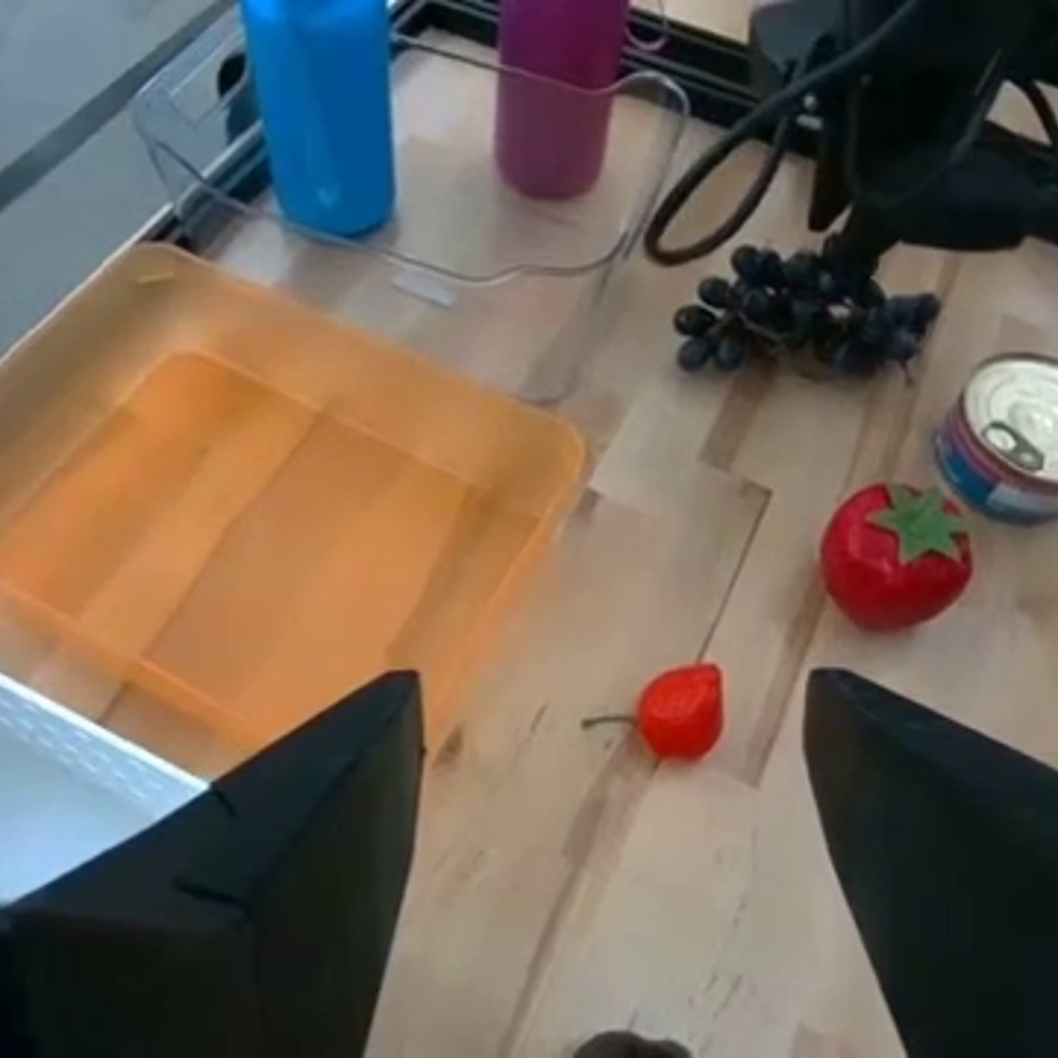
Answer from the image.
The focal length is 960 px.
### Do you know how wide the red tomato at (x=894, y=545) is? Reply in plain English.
roughly 0.064 m

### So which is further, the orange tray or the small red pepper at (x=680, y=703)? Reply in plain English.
The orange tray, I'd say.

